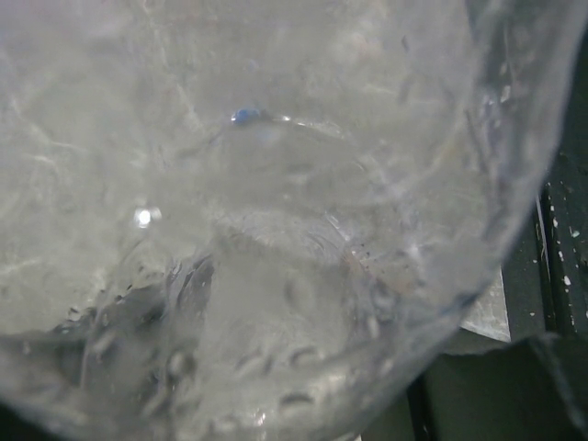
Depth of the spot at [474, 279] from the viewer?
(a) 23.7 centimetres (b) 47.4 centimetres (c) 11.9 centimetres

(a) 23.7 centimetres

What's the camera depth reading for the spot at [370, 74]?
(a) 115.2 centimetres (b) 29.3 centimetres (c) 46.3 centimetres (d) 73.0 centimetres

(b) 29.3 centimetres

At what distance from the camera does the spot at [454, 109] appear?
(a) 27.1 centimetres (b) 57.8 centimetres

(a) 27.1 centimetres

